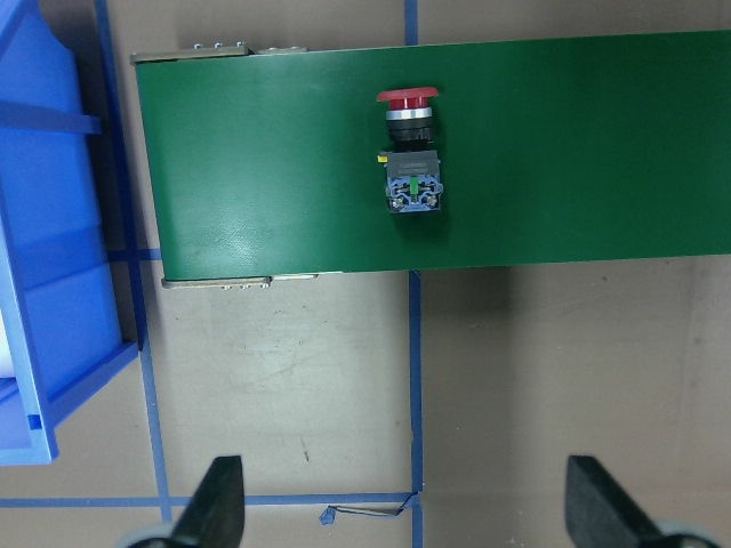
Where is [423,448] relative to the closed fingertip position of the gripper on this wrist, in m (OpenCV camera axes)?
(0.038, 0.101, 0.327)

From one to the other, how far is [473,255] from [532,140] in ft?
0.28

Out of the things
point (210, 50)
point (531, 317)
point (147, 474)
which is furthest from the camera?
point (147, 474)

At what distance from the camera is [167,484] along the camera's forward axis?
0.50 m

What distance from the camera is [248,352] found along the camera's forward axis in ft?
1.54

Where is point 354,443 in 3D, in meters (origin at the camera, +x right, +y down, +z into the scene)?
(-0.013, 0.154, 0.487)

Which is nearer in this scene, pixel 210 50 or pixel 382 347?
pixel 210 50

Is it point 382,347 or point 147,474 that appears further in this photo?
point 147,474

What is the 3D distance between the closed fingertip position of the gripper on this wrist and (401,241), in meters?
0.23

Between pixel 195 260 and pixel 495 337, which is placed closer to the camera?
pixel 195 260

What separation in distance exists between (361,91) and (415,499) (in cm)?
36.6

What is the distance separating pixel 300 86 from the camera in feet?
1.16

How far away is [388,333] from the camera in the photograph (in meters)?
0.46

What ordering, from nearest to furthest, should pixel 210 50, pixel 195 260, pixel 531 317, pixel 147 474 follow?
pixel 210 50 → pixel 195 260 → pixel 531 317 → pixel 147 474

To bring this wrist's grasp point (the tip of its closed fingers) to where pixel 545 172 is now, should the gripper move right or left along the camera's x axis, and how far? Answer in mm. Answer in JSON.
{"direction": "right", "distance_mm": 109}

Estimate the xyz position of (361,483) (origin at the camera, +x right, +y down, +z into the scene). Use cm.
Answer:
(-0.7, 19.4, 49.6)

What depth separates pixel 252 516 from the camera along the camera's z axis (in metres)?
0.51

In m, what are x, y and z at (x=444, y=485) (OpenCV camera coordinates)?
(0.071, 0.196, 0.495)

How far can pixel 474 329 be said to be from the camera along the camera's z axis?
18.17 inches

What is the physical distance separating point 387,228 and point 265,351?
0.17 metres

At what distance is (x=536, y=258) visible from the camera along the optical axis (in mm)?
376

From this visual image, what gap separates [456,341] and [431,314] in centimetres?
3.4

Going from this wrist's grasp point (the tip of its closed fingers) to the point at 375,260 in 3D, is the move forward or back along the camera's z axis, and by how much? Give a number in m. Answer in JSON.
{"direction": "forward", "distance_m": 0.218}

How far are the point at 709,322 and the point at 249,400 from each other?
41.0 cm

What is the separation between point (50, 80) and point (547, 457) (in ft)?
1.67

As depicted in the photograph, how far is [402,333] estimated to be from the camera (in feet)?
1.52

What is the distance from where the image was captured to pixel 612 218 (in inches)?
14.55
